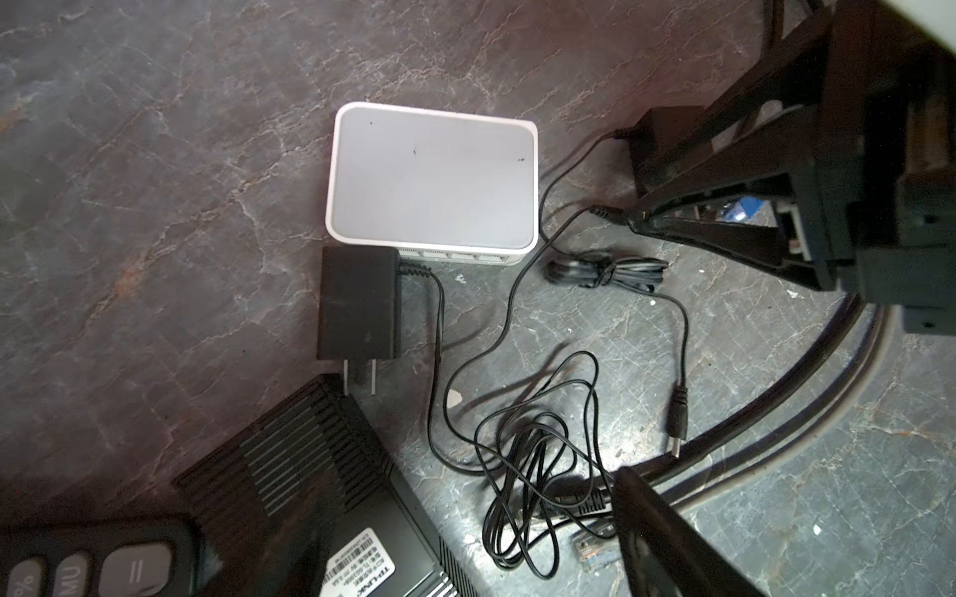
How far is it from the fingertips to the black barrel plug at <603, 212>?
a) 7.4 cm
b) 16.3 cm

b

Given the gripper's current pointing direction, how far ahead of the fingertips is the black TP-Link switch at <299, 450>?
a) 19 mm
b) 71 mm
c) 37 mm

c

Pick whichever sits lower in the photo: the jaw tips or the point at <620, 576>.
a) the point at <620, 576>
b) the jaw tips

a

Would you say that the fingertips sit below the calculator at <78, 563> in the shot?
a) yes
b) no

b

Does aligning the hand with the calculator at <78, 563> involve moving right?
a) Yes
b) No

b

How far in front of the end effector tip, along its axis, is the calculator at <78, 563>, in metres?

0.014 m

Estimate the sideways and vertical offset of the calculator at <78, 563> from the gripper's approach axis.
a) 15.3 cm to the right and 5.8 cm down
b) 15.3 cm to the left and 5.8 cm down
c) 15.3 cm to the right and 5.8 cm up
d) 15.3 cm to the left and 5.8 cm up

b

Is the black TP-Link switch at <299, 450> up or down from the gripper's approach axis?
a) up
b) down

b

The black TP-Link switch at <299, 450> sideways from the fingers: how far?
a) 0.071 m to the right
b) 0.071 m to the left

b

